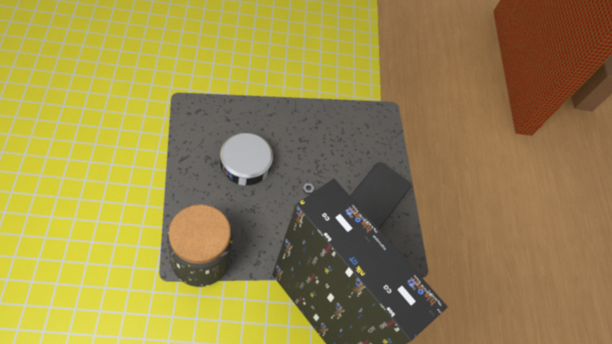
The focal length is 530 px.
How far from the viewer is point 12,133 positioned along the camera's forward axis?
2.784 ft

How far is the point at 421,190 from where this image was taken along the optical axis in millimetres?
1841

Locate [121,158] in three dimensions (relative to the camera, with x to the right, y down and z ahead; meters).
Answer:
(-0.298, -0.022, 0.858)

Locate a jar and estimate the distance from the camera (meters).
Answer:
[200, 245], 0.693 meters

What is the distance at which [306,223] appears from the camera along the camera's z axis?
0.593m

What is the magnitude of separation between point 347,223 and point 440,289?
1.197 meters

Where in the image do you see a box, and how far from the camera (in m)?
[351,276], 0.569 m

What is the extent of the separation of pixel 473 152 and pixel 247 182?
4.297 feet

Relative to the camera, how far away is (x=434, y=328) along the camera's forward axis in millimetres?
1613

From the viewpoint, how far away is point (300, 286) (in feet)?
2.376

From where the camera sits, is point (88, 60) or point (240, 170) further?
point (88, 60)

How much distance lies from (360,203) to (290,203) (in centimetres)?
11.5

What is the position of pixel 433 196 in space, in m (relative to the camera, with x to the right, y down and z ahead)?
(0.439, 0.083, 1.838)

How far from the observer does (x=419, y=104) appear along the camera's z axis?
2024mm

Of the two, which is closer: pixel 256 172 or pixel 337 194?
pixel 337 194

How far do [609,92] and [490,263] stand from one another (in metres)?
0.867

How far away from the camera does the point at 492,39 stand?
7.410 ft

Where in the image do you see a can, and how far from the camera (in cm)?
(246,159), 85.4 cm

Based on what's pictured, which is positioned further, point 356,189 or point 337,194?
point 356,189

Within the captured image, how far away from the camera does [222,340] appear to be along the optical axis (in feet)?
2.455
